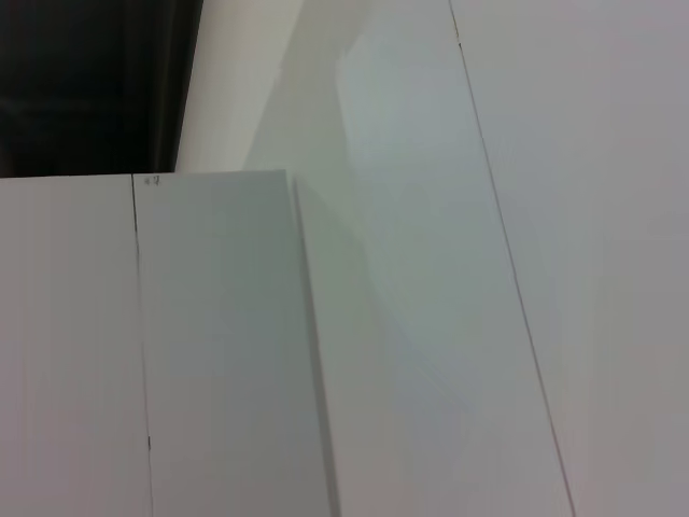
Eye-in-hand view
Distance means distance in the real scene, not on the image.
[INFO] the point at (364, 493) → the point at (44, 338) length: 0.7 m.
[INFO] the point at (179, 149) → the point at (427, 498) length: 2.8 m.
[INFO] further back: the point at (364, 493) or the point at (44, 338): The point at (44, 338).
[INFO] depth order the point at (179, 149) vs the point at (427, 498) - farther: The point at (179, 149).
[INFO] nearer the camera, the point at (606, 145) or the point at (135, 281): The point at (606, 145).
[INFO] the point at (184, 262) z-depth: 1.4 m.
